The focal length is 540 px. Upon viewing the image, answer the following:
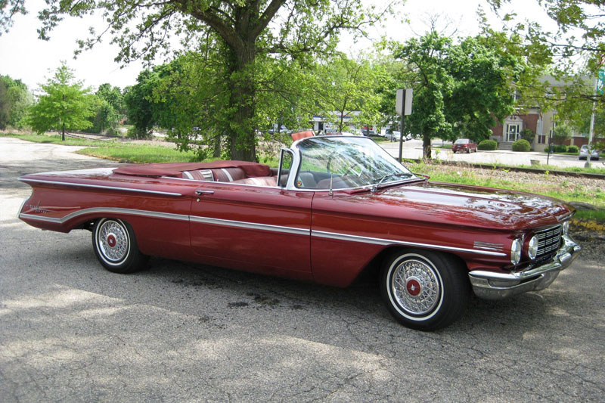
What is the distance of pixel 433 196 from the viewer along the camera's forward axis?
451 centimetres

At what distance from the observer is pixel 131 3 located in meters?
13.0

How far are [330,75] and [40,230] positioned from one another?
9.53 m

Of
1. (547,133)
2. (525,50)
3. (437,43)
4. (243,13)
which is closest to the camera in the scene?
(525,50)

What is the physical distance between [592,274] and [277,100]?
9.36 m

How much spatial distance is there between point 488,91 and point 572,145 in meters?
29.7

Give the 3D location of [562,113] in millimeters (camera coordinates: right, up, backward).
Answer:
(4206, 1433, -8680)

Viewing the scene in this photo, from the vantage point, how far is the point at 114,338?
12.9 ft

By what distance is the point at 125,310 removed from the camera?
4523mm

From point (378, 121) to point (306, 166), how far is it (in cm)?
1213

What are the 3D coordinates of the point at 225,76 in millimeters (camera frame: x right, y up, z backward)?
(-2026, 3293, -14148)

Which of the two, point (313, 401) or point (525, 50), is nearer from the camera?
point (313, 401)

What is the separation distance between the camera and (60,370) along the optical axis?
3.43m

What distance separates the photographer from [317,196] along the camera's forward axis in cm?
450

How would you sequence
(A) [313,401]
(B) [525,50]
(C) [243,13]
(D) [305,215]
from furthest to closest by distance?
1. (C) [243,13]
2. (B) [525,50]
3. (D) [305,215]
4. (A) [313,401]

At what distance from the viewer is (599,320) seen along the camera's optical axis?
4426 mm

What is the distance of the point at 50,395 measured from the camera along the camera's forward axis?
311 cm

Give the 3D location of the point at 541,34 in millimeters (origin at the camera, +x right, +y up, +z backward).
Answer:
(3795, 2650, -8500)

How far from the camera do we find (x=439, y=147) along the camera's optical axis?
2175 inches

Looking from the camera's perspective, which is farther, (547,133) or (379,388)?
(547,133)

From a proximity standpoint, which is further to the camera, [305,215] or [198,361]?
[305,215]

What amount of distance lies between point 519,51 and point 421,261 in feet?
19.7

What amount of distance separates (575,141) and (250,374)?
65123 millimetres
